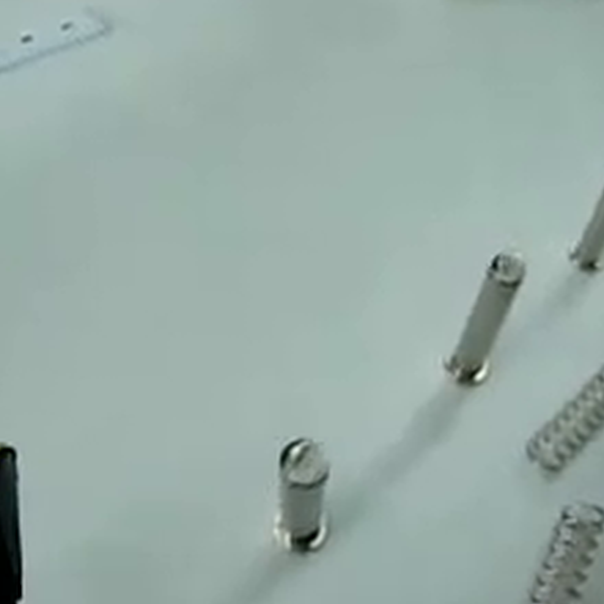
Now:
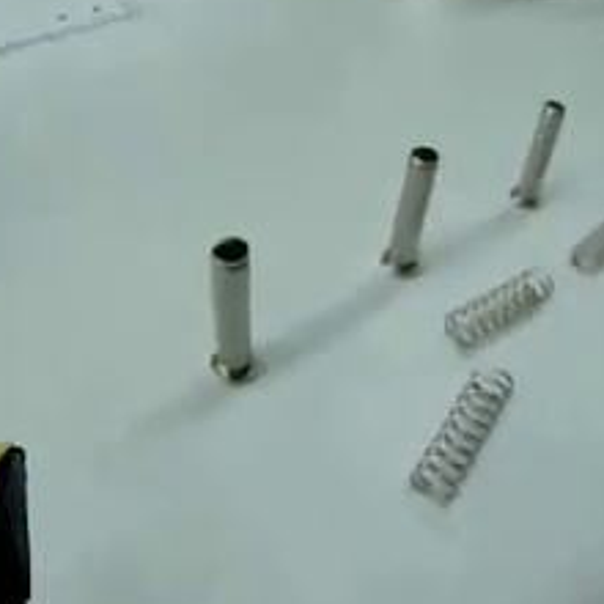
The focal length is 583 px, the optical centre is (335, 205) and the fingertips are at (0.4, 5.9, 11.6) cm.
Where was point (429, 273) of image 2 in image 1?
[496, 374]
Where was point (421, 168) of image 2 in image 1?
[500, 284]
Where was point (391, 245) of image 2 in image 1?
[457, 352]
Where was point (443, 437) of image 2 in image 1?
[538, 587]
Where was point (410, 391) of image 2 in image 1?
[496, 535]
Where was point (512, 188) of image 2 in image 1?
[571, 250]
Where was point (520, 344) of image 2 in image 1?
out of view
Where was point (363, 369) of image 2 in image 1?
[437, 508]
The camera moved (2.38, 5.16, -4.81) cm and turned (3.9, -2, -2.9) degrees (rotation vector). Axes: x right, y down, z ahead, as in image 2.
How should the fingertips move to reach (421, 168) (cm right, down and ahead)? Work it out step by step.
Match in image 1: (500, 284)
Lens distortion: small
Corrected for the turn = (500, 284) rotated by (-3.9, 2, 2.9) degrees = (519, 335)
Parallax in y = 335 - 168 = 167 px
Pixels from centre = 335 - 205 = 130 px
Depth = (focal length · move down - pixels from centre · move ahead) / parallax = (583 · 5.16 - 130 · (-4.81)) / 167 = (3008.28 - (-625.3)) / 167 = 3633.58 / 167 = 21.8 cm
Right of the camera = (x - centre x) · depth / focal length = (421 - 335) · 21.8 / 583 = 3.2 cm
Down from the camera = (y - centre y) · depth / focal length = (168 - 205) · 21.8 / 583 = -1.4 cm
From the fingertips = (right, down, depth) - fingertips = (3.2, -1.4, 21.8) - (0.4, 5.9, 11.6) = (2.8, -7.3, 10.2) cm
Between the fingers? no
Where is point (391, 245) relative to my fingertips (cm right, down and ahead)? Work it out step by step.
Match in image 1: (457, 352)
Lens distortion: small
Corrected for the turn = (457, 352) rotated by (-3.9, 2, 2.9) degrees = (472, 403)
Parallax in y = 403 - 245 = 158 px
Pixels from centre = 403 - 205 = 198 px
Depth = (focal length · move down - pixels from centre · move ahead) / parallax = (583 · 5.16 - 198 · (-4.81)) / 158 = (3008.28 - (-952.38)) / 158 = 3960.66 / 158 = 25.1 cm
Right of the camera = (x - centre x) · depth / focal length = (391 - 335) · 25.1 / 583 = 2.4 cm
Down from the camera = (y - centre y) · depth / focal length = (245 - 205) · 25.1 / 583 = 1.7 cm
From the fingertips = (right, down, depth) - fingertips = (2.4, 1.7, 25.1) - (0.4, 5.9, 11.6) = (2.0, -4.2, 13.5) cm
Between the fingers? no
